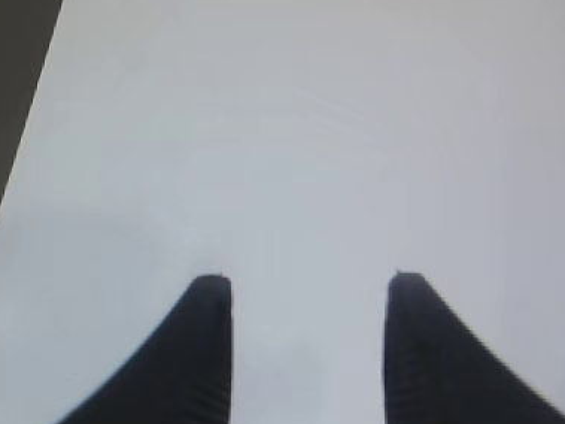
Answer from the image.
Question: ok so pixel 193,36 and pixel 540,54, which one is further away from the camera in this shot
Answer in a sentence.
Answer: It would be pixel 193,36.

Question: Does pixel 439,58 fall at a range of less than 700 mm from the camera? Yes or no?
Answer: Yes.

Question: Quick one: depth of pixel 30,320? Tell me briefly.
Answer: Somewhere near 402 mm.

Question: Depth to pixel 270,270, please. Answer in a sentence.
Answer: The depth is 372 mm.

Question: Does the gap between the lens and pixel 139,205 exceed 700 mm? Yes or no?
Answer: No.

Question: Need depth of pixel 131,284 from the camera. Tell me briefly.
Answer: Maybe 391 mm.

